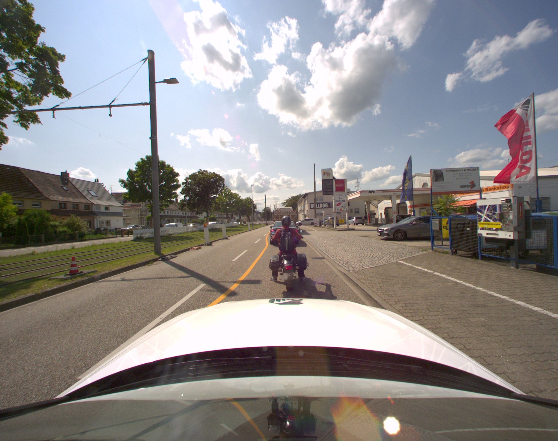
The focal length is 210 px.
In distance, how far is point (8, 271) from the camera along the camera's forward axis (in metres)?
8.04

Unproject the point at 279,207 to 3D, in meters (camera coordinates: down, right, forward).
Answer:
(-1.58, -0.45, 28.39)

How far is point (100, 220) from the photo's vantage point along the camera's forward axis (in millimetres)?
37973

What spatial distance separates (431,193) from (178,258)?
1097cm

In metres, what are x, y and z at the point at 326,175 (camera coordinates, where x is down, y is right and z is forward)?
(-5.23, 5.32, 25.44)

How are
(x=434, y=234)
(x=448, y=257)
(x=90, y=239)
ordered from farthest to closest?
(x=90, y=239) > (x=434, y=234) > (x=448, y=257)

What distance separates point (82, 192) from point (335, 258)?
47855 mm

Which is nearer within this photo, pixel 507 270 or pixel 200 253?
pixel 507 270

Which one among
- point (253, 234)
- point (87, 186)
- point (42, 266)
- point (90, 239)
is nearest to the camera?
point (42, 266)

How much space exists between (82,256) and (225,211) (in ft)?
147

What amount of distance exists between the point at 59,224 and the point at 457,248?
35058mm

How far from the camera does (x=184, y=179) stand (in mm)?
40704

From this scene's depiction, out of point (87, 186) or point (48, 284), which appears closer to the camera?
point (48, 284)

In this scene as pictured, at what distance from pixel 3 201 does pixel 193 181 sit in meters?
23.0

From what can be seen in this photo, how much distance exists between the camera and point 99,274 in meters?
6.46

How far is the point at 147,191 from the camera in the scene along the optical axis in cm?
2301

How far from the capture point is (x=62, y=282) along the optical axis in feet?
18.3

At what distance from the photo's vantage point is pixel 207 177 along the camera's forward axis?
134ft

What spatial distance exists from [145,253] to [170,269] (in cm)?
561

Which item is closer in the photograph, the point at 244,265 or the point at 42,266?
the point at 244,265

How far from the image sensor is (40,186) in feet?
101

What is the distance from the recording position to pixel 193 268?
277 inches

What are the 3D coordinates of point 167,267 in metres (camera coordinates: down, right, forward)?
(1.69, -4.06, 7.35)
